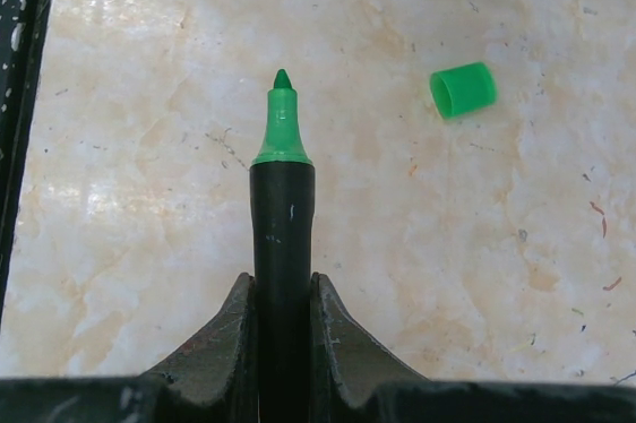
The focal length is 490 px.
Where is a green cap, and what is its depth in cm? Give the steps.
Location: (463, 86)
Opposite edges: (433, 98), (491, 79)
Apparent size = sqrt((491 - 433)^2 + (98 - 79)^2) = 61 px
Physical size: about 3.3 cm
Depth = focal length * physical size / apparent size = 490 * 3.3 / 61 = 26.5 cm
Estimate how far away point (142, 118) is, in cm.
24.3
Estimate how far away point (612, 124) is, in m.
0.30
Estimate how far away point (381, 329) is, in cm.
25.5
